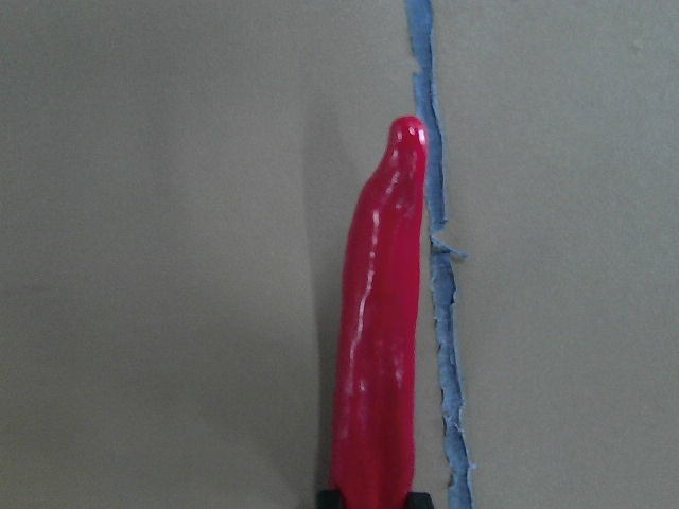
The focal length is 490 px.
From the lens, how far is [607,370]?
176mm

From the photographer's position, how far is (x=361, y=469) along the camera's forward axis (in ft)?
0.496

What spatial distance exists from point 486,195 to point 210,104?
0.339 feet

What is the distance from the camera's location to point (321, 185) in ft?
0.572

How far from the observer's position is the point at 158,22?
0.578 ft

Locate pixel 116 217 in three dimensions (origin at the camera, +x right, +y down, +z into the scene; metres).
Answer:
(-0.078, -0.014, 0.171)

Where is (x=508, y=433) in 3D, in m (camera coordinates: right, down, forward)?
(0.059, 0.062, 0.173)

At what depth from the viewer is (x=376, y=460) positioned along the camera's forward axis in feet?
0.499

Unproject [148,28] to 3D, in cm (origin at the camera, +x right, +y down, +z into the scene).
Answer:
(-6.9, -8.2, 17.6)

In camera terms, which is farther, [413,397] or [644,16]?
[644,16]

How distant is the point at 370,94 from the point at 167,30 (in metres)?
0.076

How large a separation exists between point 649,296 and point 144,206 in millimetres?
183

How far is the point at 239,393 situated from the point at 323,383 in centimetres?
2.9

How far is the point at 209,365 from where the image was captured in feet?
0.554

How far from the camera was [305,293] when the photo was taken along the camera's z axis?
171 mm

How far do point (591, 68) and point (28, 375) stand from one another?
0.748ft

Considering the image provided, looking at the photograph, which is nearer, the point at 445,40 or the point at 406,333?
the point at 406,333

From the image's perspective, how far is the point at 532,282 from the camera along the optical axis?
0.176 metres

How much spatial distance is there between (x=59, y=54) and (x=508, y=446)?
0.688 ft

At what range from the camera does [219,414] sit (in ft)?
0.550

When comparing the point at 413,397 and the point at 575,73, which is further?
the point at 575,73
